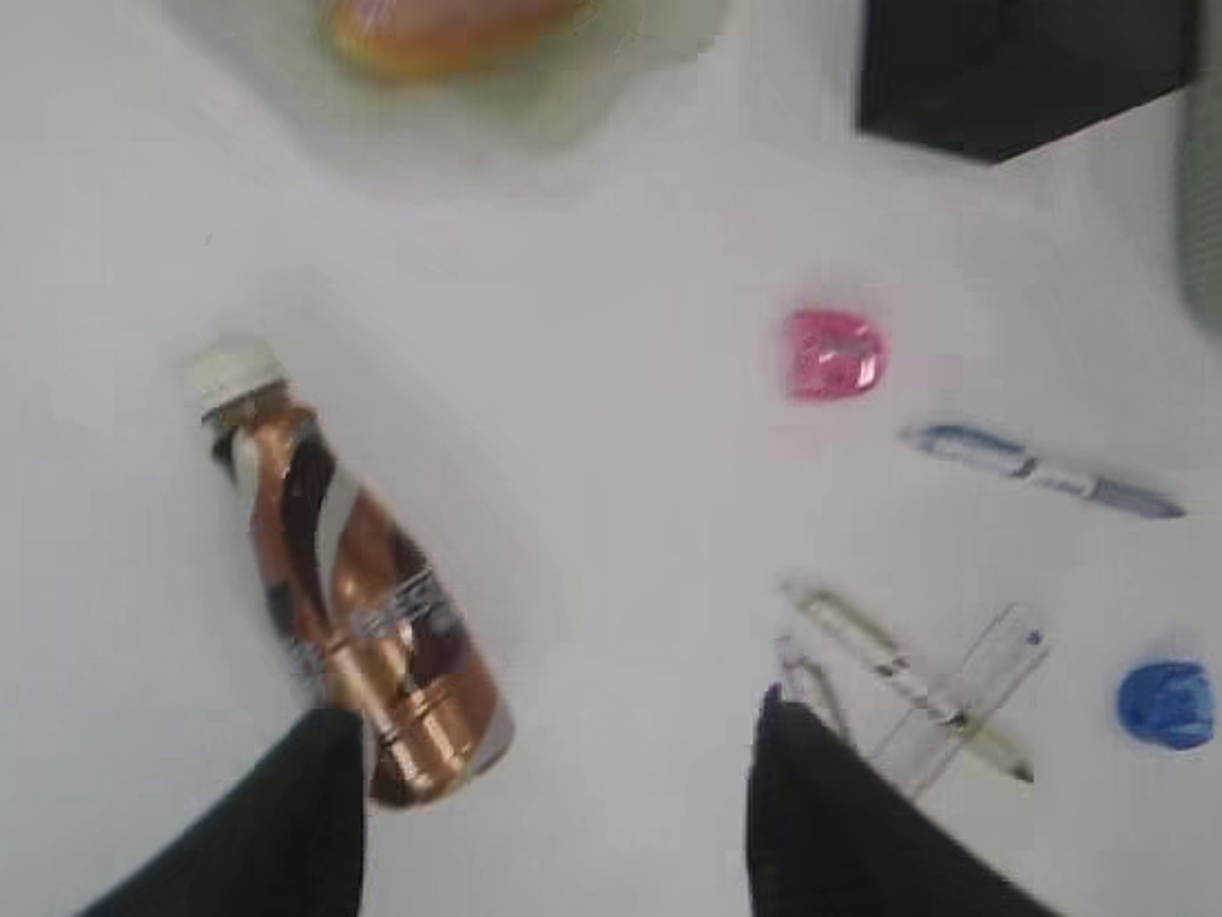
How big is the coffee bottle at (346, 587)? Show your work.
Physical span: about 16.3 cm
Opposite edges: (207, 352), (463, 785)
Span in pixels = sqrt((463 - 207)^2 + (785 - 352)^2) = 503 px
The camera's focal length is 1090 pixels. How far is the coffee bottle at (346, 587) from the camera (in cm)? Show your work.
Distance = focal length * physical span / span in pixels = 1090 * 16.3 / 503 = 35.3 cm
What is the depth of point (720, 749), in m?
0.439
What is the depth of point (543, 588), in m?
0.417
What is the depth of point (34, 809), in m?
0.368
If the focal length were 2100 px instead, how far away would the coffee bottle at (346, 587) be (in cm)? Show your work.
Distance = focal length * physical span / span in pixels = 2100 * 16.3 / 503 = 68.1 cm
